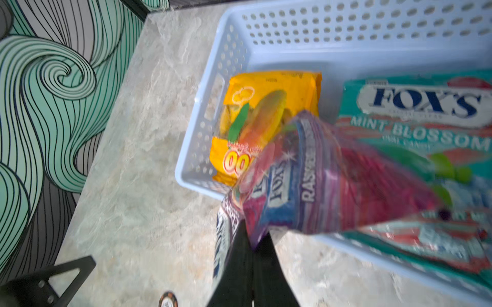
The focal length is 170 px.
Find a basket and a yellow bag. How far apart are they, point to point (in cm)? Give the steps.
Basket: at (349, 40), depth ≈ 25.3 cm
Yellow bag: at (265, 97), depth ≈ 23.2 cm
Offset across the image ≈ 15.2 cm
Depth offset = 25.3 − 23.2 = 2.1 cm
Distance = √(offset across the image² + depth offset²) = √(15.2² + 2.1²) = 15.3 cm
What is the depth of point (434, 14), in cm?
19.9
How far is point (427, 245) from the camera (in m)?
0.142
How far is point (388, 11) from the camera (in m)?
0.209
